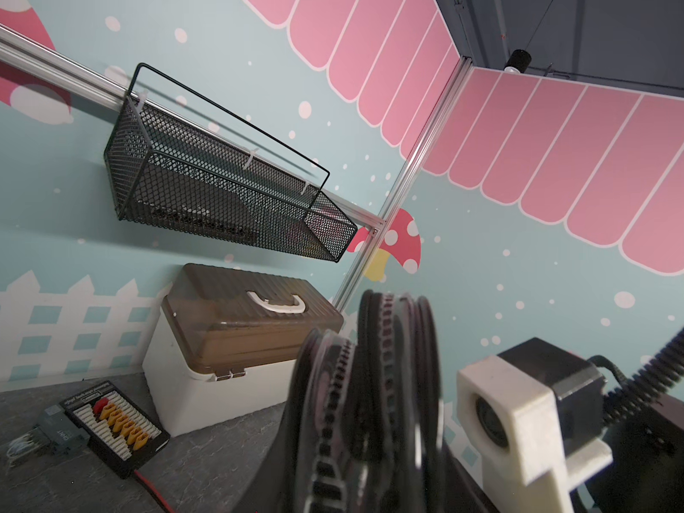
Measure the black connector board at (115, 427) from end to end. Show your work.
Real size ≈ 14.3 cm
Edges: (80, 392), (148, 459)
Size in pixels = sqrt((148 - 80)^2 + (459 - 392)^2) = 95 px
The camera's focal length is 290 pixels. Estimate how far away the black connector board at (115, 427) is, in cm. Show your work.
Distance = focal length * real size / size in pixels = 290 * 14.3 / 95 = 43.7 cm
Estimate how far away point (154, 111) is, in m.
0.39
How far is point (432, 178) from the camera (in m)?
0.86
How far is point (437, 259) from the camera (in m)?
0.81
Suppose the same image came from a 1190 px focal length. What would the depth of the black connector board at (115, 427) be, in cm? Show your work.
Distance = focal length * real size / size in pixels = 1190 * 14.3 / 95 = 179.1 cm
